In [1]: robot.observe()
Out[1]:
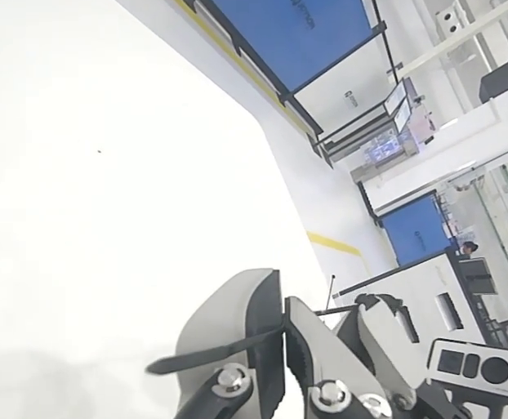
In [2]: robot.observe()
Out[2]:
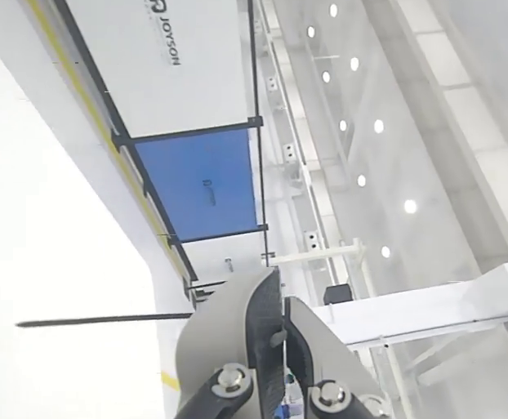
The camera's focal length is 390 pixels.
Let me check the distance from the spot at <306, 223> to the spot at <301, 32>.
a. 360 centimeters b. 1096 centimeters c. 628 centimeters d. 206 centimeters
a. 360 centimeters
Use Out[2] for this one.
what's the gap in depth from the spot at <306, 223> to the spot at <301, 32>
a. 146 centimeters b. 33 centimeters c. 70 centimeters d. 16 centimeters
a. 146 centimeters
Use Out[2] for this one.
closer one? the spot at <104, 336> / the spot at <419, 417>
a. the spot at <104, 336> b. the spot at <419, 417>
a. the spot at <104, 336>
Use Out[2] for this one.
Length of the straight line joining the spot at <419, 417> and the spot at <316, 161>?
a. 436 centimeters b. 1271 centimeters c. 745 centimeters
a. 436 centimeters
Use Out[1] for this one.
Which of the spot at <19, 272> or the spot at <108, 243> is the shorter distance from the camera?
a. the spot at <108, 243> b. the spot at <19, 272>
b. the spot at <19, 272>
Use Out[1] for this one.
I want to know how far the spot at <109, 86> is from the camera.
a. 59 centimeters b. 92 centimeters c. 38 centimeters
c. 38 centimeters
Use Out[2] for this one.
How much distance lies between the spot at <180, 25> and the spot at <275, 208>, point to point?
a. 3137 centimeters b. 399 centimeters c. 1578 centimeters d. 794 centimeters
b. 399 centimeters
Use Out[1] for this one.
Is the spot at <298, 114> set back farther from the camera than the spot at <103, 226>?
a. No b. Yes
b. Yes
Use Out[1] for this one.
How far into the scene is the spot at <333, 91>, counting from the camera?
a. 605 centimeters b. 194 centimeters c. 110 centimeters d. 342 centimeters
d. 342 centimeters
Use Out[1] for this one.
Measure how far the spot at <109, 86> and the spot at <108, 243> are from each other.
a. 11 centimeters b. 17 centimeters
b. 17 centimeters
